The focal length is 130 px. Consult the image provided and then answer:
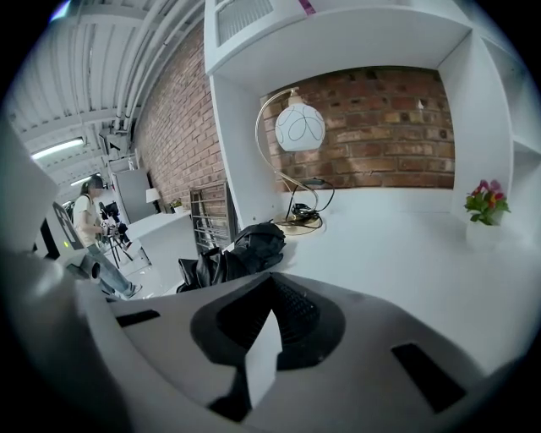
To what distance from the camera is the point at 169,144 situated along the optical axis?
3.375 ft

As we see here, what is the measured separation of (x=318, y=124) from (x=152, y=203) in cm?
246.7

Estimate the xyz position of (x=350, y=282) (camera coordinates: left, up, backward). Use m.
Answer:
(-0.120, -0.107, -0.165)

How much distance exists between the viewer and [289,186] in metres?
0.608

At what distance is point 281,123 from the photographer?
0.927 ft

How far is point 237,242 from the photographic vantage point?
0.227 meters

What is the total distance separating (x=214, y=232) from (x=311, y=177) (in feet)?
2.872

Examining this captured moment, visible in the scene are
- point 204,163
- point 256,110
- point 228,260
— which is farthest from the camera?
point 204,163

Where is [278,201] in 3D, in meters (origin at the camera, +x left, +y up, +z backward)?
(-0.028, 0.049, -0.563)

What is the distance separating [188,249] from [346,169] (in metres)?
1.318

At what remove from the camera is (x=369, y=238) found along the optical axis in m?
0.237

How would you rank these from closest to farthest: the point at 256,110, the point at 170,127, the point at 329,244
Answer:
the point at 329,244 → the point at 256,110 → the point at 170,127

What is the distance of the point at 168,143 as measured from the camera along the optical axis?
103.5 centimetres

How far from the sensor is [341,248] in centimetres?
24.0

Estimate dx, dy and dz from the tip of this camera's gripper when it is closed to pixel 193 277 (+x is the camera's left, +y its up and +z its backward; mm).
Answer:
(92, -29, -30)

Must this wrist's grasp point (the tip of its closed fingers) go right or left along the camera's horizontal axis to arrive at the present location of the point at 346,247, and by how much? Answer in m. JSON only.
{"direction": "right", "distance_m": 0.159}

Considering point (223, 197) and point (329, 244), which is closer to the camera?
point (329, 244)

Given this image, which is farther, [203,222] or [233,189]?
[203,222]

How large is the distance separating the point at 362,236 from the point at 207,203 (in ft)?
3.475

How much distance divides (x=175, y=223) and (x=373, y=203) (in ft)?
4.279

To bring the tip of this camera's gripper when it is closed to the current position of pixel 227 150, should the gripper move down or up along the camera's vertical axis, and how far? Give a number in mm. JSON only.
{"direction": "up", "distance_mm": 228}

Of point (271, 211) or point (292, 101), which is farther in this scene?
point (271, 211)

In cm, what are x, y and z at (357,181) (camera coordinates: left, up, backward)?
(-34.4, 12.7, -45.5)

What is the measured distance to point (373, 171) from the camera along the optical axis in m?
0.411

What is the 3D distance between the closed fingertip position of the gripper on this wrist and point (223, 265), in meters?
0.080

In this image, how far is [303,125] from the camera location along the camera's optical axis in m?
0.262

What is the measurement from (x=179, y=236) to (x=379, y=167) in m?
1.405
